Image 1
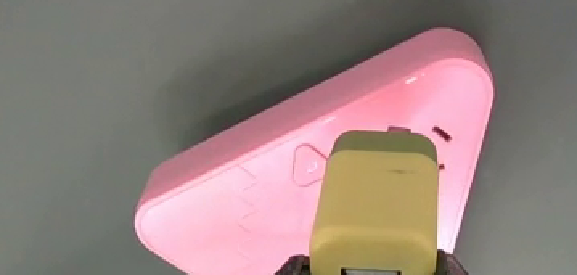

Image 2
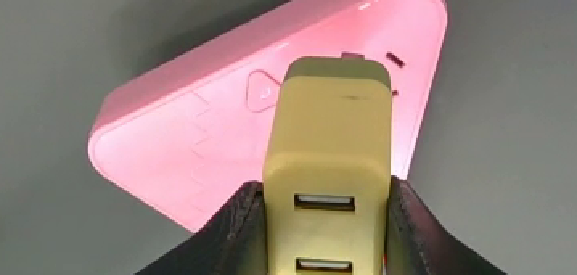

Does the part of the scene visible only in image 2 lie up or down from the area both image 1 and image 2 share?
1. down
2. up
1. down
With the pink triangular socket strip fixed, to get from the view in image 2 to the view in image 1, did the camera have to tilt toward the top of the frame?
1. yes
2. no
1. yes
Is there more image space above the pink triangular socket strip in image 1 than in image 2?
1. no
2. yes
2. yes
